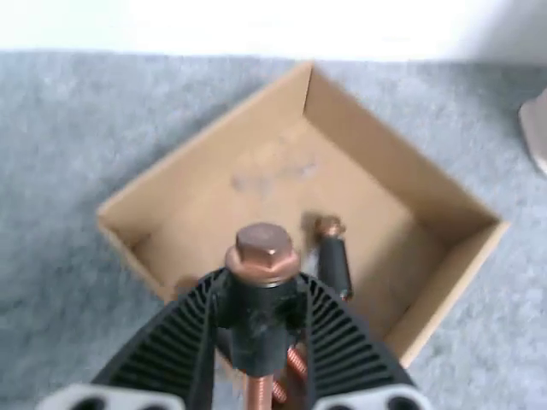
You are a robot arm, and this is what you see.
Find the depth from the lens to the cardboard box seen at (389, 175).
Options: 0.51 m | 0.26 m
0.26 m
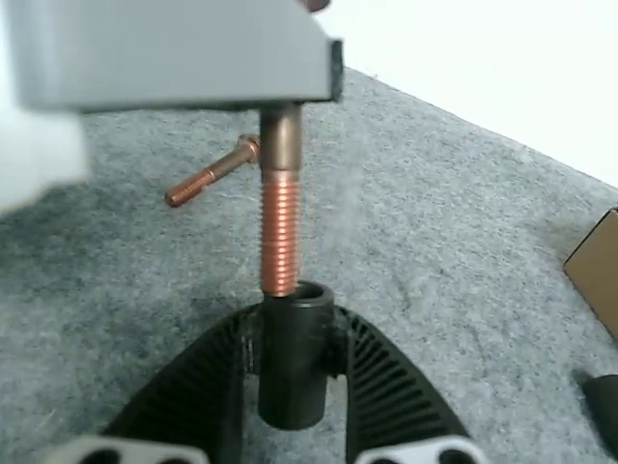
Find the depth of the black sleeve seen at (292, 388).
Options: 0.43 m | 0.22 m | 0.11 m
0.11 m
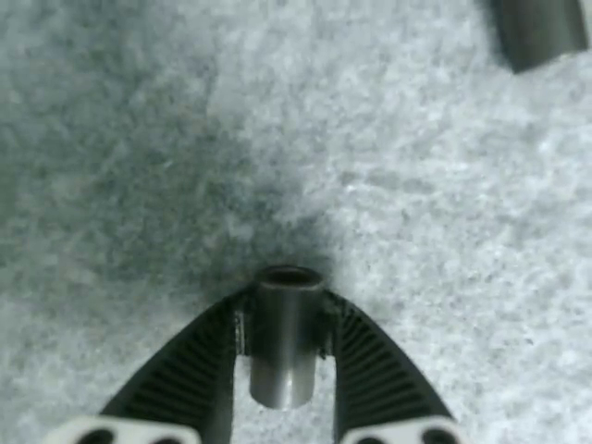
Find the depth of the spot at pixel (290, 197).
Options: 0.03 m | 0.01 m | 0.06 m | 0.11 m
0.11 m
